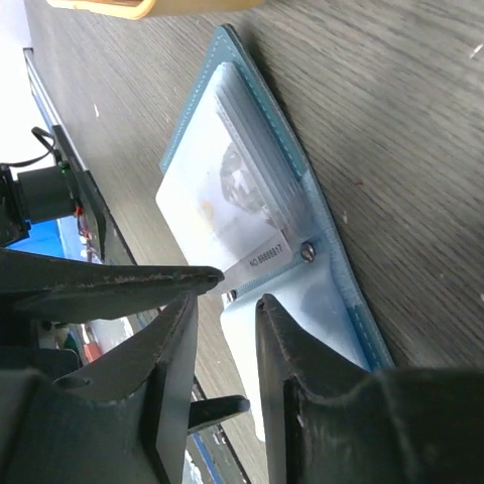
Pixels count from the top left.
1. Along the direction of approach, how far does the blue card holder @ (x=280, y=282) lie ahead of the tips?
0.3 inches.
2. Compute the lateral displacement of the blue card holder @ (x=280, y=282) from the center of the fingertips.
Right: 0.8 inches.
